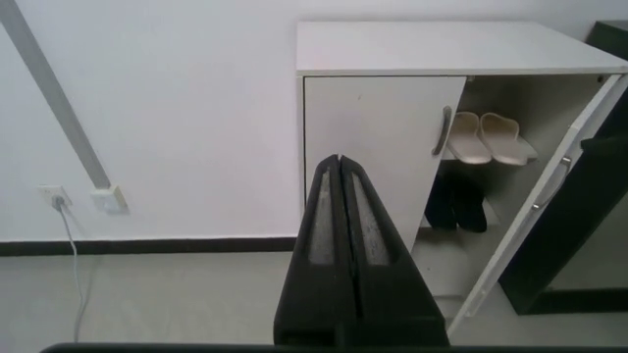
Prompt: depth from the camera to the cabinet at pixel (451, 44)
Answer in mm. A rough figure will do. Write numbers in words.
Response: five hundred forty-nine millimetres

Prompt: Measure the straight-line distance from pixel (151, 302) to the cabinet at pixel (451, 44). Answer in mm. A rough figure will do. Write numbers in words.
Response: one thousand seventy-five millimetres

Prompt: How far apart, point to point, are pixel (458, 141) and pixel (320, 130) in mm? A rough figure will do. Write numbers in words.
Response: three hundred thirty-nine millimetres

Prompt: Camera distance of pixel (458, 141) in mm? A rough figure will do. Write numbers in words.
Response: six hundred seventy-seven millimetres

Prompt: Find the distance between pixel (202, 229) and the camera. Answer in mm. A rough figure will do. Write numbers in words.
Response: one thousand seventy-seven millimetres

